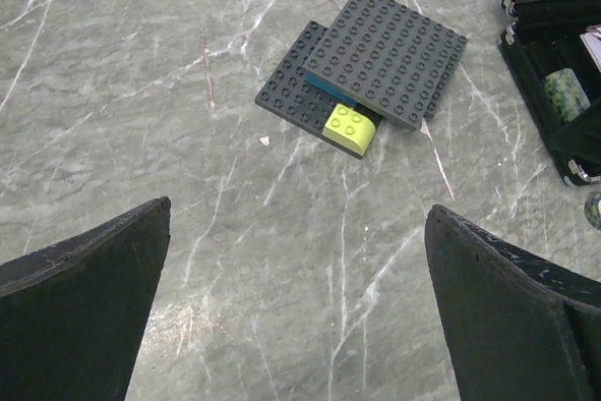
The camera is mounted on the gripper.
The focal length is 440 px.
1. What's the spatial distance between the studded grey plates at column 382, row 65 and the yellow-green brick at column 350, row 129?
7.7 cm.
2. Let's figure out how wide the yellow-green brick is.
4.9 cm.
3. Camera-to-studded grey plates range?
45.4 cm.
